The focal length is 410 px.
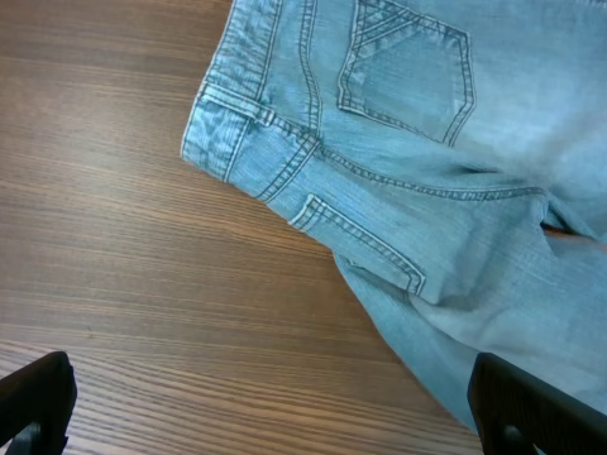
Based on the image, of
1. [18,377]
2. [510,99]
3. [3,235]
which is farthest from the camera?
[510,99]

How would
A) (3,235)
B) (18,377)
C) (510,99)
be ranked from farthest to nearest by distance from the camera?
1. (510,99)
2. (3,235)
3. (18,377)

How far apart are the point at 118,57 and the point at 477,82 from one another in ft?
1.03

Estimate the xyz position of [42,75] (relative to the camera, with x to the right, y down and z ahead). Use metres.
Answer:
(-0.218, -0.128, 0.326)

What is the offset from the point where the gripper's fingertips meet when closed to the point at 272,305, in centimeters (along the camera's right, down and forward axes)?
(-2.0, 3.4, 26.1)

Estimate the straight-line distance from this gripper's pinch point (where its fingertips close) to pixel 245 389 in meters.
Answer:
0.28

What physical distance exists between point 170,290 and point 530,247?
32.6cm

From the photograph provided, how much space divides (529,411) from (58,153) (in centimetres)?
36.5

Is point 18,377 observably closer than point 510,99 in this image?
Yes

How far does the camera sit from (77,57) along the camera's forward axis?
33.0 cm

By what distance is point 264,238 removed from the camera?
1.161ft

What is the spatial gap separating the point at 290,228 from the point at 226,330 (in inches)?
4.10

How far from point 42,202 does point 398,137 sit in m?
0.31

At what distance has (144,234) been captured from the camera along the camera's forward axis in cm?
34.0

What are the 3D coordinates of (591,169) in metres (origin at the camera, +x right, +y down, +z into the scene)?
(0.265, -0.053, 0.394)

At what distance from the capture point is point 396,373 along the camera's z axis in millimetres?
373

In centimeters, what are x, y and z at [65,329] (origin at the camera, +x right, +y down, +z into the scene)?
(-20.2, 8.6, 33.2)

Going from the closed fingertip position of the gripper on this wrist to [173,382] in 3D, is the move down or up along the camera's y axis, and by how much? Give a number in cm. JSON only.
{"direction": "down", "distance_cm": 10.0}

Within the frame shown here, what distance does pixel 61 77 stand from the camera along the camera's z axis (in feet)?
1.08

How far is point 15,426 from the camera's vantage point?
71mm

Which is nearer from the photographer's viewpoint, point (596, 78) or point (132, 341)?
point (132, 341)

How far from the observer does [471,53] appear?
14.81 inches

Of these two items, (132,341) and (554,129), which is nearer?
(132,341)

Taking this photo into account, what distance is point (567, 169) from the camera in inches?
15.39

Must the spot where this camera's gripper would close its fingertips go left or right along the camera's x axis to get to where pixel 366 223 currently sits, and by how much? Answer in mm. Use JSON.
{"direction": "right", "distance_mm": 60}

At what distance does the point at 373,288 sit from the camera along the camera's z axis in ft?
1.21

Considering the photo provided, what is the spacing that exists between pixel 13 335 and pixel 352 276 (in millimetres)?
293
